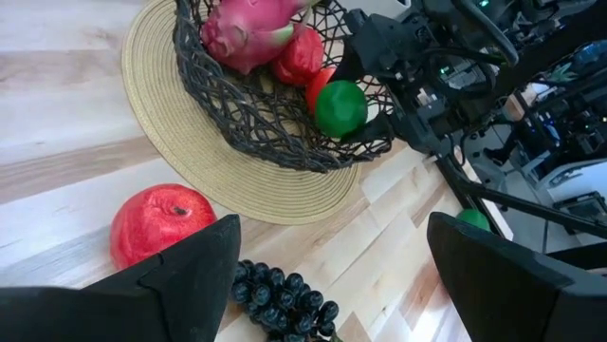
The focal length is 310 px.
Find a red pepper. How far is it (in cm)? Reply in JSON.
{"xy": [298, 63], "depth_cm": 41.5}
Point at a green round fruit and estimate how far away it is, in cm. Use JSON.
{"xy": [470, 215], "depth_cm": 61.6}
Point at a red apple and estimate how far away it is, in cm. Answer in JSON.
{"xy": [167, 212], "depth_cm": 22.4}
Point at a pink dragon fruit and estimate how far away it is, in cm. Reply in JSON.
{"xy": [249, 29], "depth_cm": 34.9}
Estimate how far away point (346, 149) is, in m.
0.414
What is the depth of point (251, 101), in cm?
41.7
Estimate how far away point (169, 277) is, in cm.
6.3
